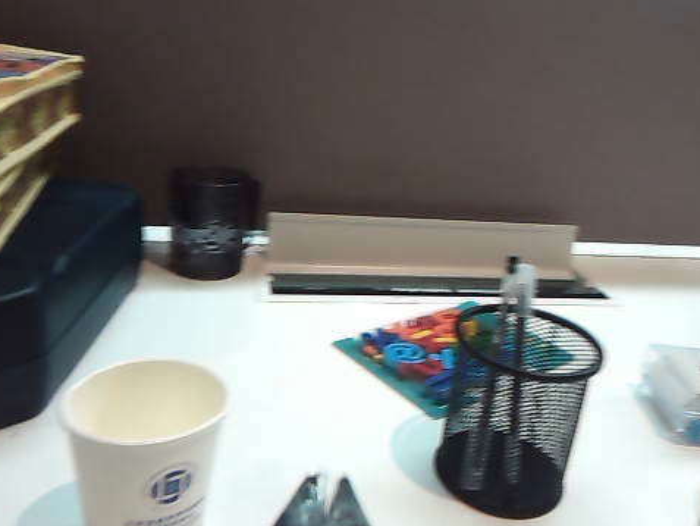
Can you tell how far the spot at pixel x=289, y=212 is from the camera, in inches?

about 29.7 in

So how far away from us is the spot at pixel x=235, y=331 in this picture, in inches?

about 22.8 in

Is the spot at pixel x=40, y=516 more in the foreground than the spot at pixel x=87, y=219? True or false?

true

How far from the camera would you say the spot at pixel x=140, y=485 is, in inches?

about 12.1 in

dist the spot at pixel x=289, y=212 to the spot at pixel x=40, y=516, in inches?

about 17.3 in

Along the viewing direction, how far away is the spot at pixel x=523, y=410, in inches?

about 14.8 in

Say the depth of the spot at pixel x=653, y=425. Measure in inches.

about 19.7 in

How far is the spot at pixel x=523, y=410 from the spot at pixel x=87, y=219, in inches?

about 14.3 in

